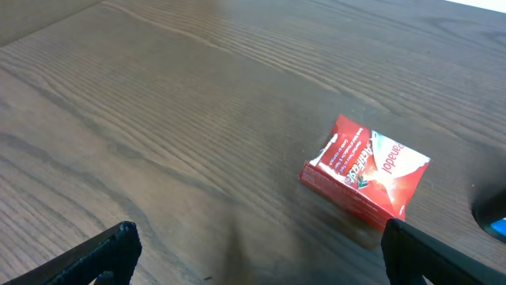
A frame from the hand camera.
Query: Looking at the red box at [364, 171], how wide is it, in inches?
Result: 3.0in.
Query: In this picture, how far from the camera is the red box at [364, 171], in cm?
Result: 20.3cm.
